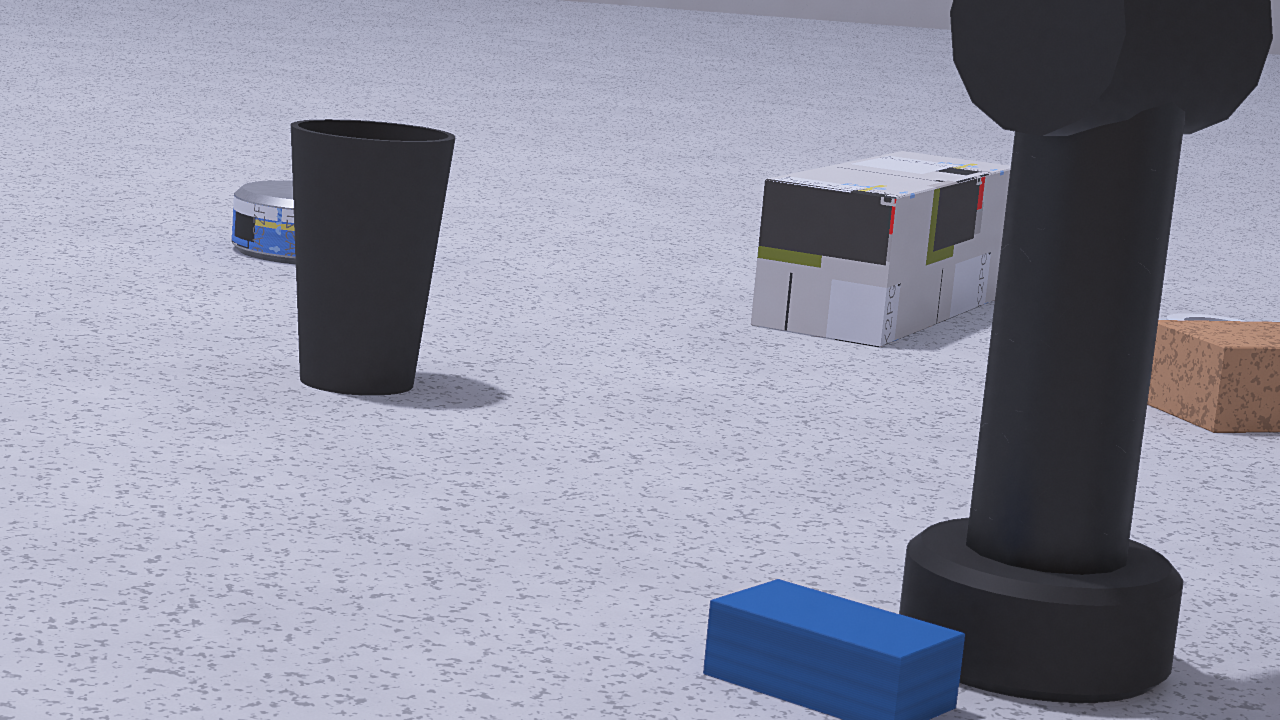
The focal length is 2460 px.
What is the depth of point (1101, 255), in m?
0.706
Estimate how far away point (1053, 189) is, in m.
0.706
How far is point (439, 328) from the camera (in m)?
1.188
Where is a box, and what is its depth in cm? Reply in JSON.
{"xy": [878, 246], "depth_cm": 123.1}
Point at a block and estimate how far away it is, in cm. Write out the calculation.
Pixel: (833, 653)
Endpoints: (708, 619), (957, 692)
Size in pixels = √((957 - 708)² + (692 - 619)²) = 259 px
Real size ≈ 7.4 cm
Distance from the camera = focal length · real size / size in pixels = 2460 · 7.4 / 259 = 70.3 cm
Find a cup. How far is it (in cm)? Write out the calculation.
Pixel: (365, 248)
Endpoints: (357, 394), (373, 121)
Size in pixels = √((373 - 357)² + (394 - 121)²) = 273 px
Real size ≈ 12.2 cm
Distance from the camera = focal length · real size / size in pixels = 2460 · 12.2 / 273 = 109.9 cm
